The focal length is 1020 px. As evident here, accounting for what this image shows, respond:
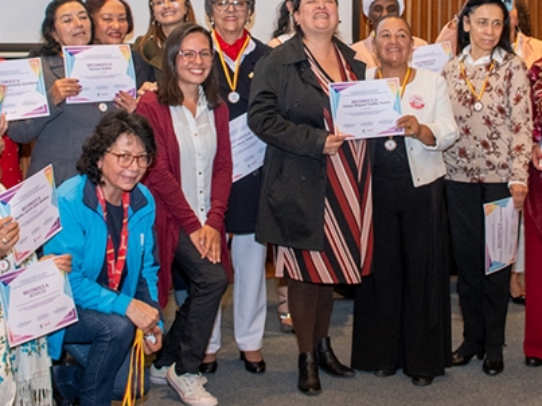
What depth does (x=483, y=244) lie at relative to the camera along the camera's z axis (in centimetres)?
415

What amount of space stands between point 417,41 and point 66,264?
2.57m

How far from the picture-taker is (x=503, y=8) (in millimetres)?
4061

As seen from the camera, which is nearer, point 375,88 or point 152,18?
point 375,88

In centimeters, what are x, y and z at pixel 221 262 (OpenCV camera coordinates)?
(-19, 23, 392)

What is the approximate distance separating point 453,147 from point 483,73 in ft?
1.06

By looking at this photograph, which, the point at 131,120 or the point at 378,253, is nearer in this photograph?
the point at 131,120

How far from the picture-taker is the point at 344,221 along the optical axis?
3.89m

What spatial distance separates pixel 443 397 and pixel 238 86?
1.51m

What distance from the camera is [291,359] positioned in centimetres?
449

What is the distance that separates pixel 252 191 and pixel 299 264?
41 cm

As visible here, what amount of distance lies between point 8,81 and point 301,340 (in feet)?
4.77

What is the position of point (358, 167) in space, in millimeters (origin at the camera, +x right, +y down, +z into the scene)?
(337, -137, 3908)

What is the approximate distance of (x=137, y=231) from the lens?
3.40 metres

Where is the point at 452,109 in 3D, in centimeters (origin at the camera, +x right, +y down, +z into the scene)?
(73, -38, 408)

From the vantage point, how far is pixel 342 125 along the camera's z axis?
3715 millimetres

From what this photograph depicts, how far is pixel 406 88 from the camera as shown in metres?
3.94

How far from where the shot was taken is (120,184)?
329 centimetres

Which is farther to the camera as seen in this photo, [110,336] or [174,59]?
[174,59]

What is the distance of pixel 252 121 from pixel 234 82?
1.47 ft

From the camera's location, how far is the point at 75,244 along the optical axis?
3.28m
